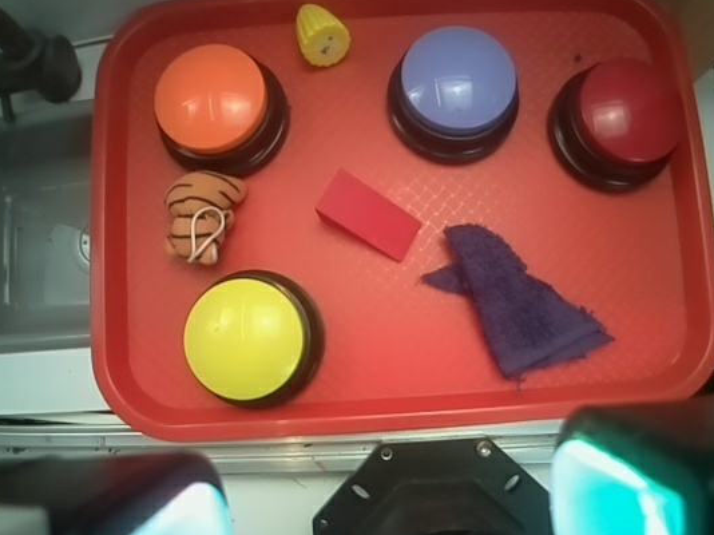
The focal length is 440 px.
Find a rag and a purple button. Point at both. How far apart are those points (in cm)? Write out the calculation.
Rag: at (518, 298), depth: about 28.9 cm
Purple button: at (456, 84), depth: about 27.1 cm
Gap across the image: about 14.0 cm
Depth gap = 28.9 - 27.1 = 1.8 cm
Total distance = sqrt(gap across the image^2 + depth gap^2) = sqrt(14.0^2 + 1.8^2) = 14.1 cm
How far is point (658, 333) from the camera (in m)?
0.301
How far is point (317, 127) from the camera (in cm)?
30.3
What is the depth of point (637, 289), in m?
0.302
